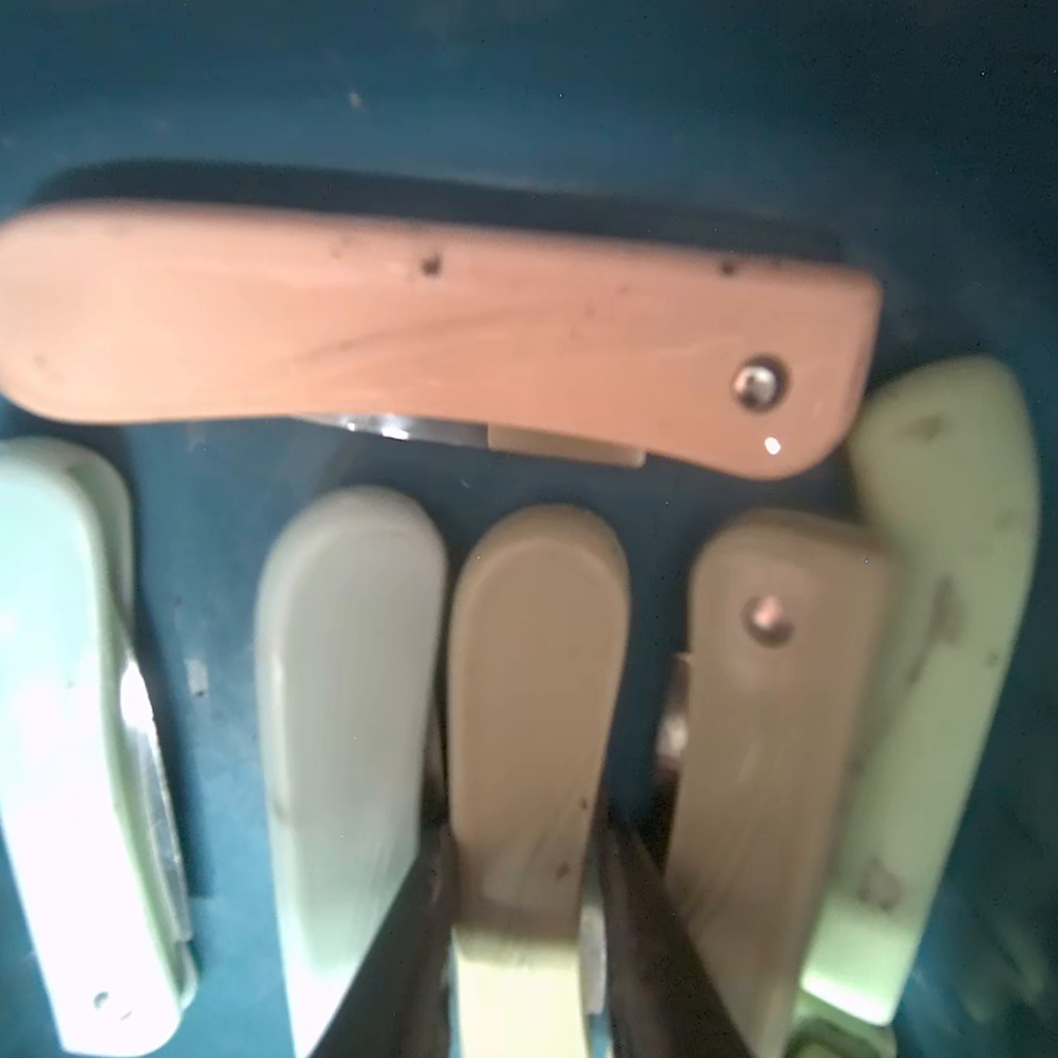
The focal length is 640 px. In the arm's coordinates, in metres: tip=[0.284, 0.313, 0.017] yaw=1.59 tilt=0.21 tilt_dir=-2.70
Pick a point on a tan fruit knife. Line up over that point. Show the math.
Tan fruit knife: pixel (539, 640)
Going straight down, the gripper lands at: (548, 865)
Gap right in the picture ≈ -0.001 m
Gap up in the picture ≈ 0.038 m
Picture right, in the arm's axes = (cos(yaw), sin(yaw)) = (cos(1.59), sin(1.59)) = (-0.019, 1.000)
Picture up, in the arm's axes = (-sin(yaw), cos(yaw)) = (-1.000, -0.019)
Move = gap right * picture right + gap up * picture up = -0.001 * (-0.019, 1.000) + 0.038 * (-1.000, -0.019) = (-0.038, -0.002) m
New position = tip + move = (0.284, 0.313) + (-0.038, -0.002) = (0.246, 0.311) m
Length of the move = sqrt((-0.038)^2 + (-0.002)^2) = 0.038 m
Lined up already (within 0.02 m)? 0.038 >= 0.02, so no
